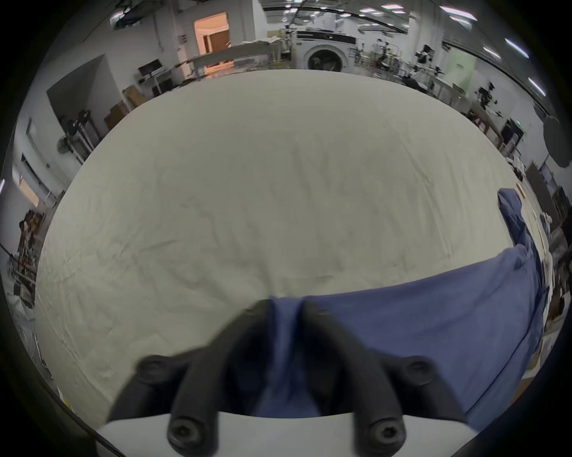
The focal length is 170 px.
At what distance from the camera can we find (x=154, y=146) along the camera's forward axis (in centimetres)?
22.4

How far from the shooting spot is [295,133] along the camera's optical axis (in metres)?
0.204

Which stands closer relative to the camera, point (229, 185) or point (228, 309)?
point (228, 309)

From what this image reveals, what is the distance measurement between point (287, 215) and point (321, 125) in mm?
168

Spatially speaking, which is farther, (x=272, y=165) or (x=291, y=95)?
(x=291, y=95)

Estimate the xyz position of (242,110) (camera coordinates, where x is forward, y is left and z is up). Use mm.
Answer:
(251, 79, 215)

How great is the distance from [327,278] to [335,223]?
0.153 ft

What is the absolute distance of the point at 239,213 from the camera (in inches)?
5.72

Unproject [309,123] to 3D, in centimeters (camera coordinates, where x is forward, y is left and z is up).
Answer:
(21.8, -3.4, 15.6)

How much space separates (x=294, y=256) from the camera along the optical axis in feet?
0.415

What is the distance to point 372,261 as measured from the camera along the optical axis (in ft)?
0.420

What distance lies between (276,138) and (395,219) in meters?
0.171

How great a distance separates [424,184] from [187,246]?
27.0 cm

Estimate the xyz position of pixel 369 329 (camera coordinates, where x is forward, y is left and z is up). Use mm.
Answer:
(96, -59, -72)

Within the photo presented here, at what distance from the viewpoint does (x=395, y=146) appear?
0.194 m

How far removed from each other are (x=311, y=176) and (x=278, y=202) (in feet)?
0.151

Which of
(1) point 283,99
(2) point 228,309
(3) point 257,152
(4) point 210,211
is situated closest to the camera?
(2) point 228,309

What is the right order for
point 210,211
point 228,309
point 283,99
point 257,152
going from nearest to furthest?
point 228,309
point 210,211
point 257,152
point 283,99

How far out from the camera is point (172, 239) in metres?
0.134

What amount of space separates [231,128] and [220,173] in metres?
0.105

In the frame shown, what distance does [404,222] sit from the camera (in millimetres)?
140

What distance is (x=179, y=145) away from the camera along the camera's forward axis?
0.694ft
